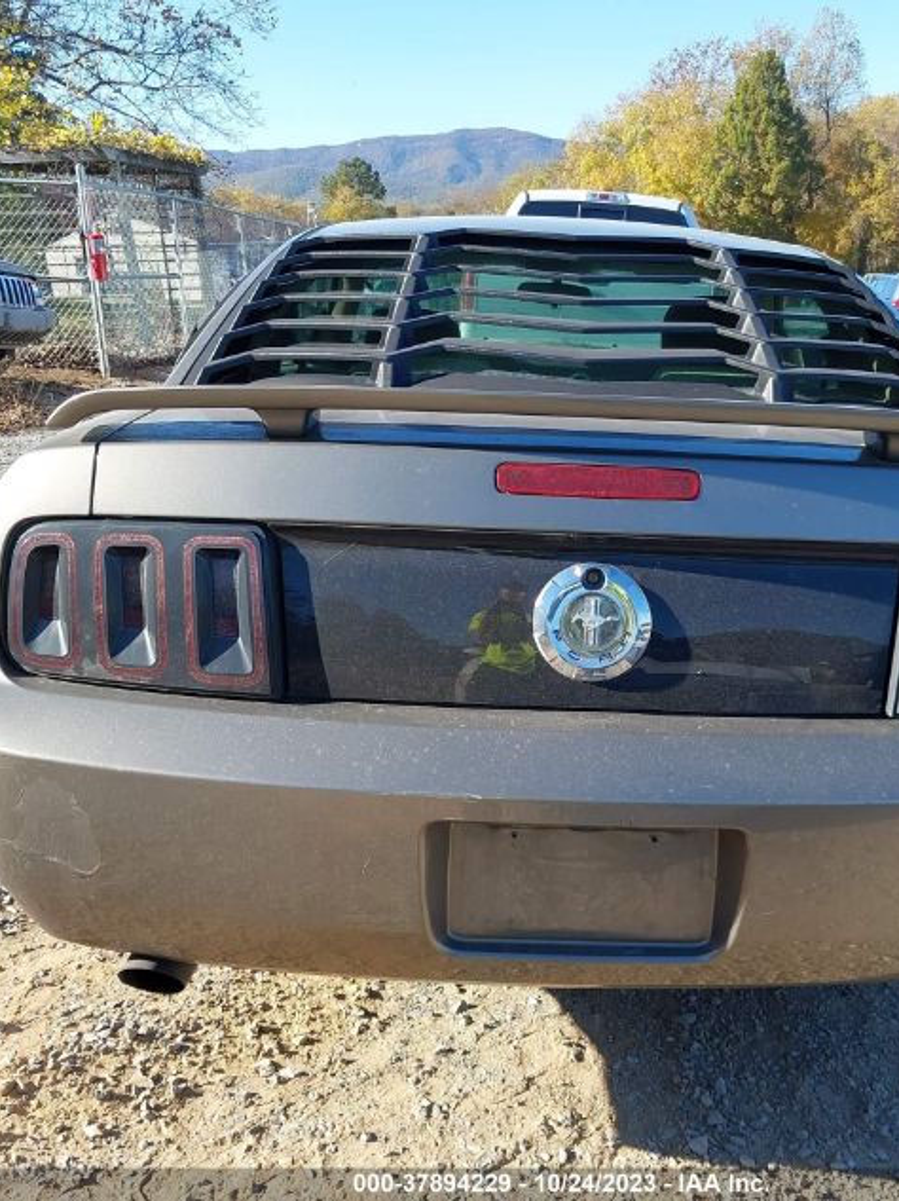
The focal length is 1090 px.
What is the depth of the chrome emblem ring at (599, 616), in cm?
166.2
